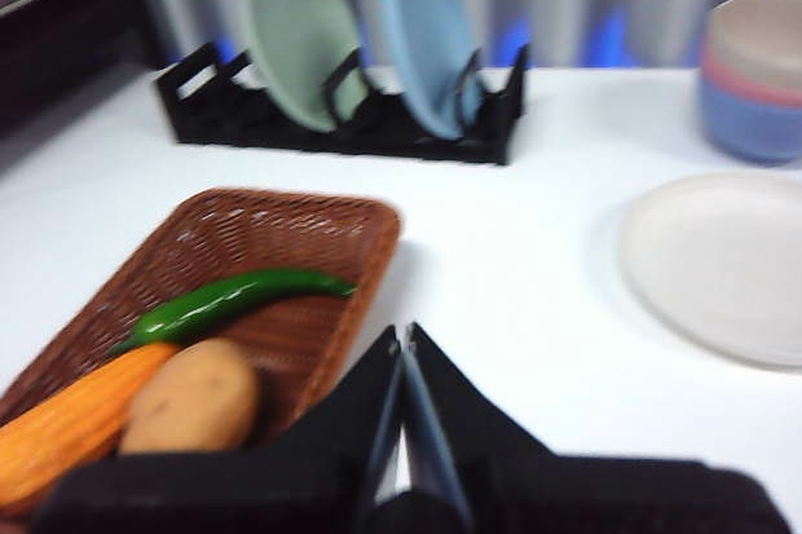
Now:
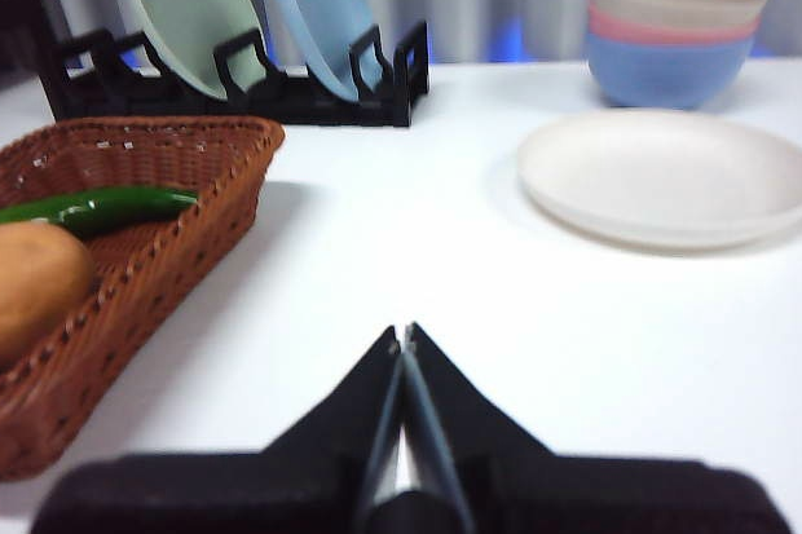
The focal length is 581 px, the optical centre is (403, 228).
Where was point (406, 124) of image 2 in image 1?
[504, 162]
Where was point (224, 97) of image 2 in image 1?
[328, 129]
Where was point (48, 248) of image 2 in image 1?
[228, 381]
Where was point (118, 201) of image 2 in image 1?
[265, 285]
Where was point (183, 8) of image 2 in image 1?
[288, 39]
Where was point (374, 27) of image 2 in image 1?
[475, 53]
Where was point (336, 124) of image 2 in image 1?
[437, 159]
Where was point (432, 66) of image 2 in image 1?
[527, 69]
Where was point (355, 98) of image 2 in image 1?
[455, 136]
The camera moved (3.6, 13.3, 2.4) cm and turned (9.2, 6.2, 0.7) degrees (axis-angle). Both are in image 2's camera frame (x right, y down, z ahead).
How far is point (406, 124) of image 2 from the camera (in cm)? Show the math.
Same point in image 1: (504, 162)
Lens distortion: small
Corrected for the turn = (504, 162) rotated by (-9.2, -6.2, -0.7) degrees = (439, 255)
Parallax in y = 255 - 124 = 131 px
Pixels from centre = 255 - 228 = 27 px
Depth = (focal length * move down - pixels from centre * move ahead) / parallax = (581 * 13.3 - 27 * 2.4) / 131 = (7727.3 - 64.8) / 131 = 7662.5 / 131 = 58.5 cm
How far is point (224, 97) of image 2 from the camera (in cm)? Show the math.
Same point in image 1: (328, 129)
Lens distortion: small
Corrected for the turn = (328, 129) rotated by (-9.2, -6.2, -0.7) degrees = (264, 224)
Parallax in y = 224 - 97 = 127 px
Pixels from centre = 224 - 228 = -4 px
Depth = (focal length * move down - pixels from centre * move ahead) / parallax = (581 * 13.3 - (-4) * 2.4) / 127 = (7727.3 - (-9.6)) / 127 = 7736.9 / 127 = 60.9 cm
